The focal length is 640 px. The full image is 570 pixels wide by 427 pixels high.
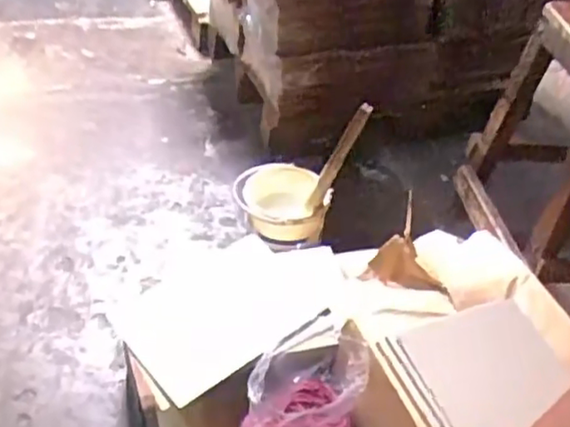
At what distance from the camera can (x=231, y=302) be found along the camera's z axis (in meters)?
1.299

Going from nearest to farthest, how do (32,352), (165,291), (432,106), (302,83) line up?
(32,352), (165,291), (302,83), (432,106)

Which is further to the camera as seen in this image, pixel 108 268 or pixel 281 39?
pixel 281 39

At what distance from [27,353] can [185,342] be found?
0.300m

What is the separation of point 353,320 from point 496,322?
0.675 ft

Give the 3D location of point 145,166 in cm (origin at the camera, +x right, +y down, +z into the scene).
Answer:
(-38.4, -13.0, 176.4)

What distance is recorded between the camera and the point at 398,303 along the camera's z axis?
3.250 feet

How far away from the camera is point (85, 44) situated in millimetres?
2253

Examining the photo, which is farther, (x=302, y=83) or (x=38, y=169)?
(x=38, y=169)

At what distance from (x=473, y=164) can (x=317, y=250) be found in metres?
0.536

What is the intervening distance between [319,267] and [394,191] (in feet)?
2.000

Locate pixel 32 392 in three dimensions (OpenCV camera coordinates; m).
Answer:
(-0.461, 0.327, 1.182)

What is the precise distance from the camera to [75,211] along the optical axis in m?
1.554

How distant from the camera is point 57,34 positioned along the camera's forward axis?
88.47 inches

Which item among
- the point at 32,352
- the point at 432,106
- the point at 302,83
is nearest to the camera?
the point at 32,352

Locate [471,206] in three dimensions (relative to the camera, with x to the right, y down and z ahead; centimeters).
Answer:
(43.6, -1.6, 150.5)

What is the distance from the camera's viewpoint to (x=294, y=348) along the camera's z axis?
3.260ft

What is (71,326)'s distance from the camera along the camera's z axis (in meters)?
1.294

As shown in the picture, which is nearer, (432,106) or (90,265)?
(90,265)

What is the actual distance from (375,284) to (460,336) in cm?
17.4

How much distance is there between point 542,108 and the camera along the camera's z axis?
6.906 ft

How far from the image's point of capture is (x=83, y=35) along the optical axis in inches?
90.07

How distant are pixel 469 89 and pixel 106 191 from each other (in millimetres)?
1106
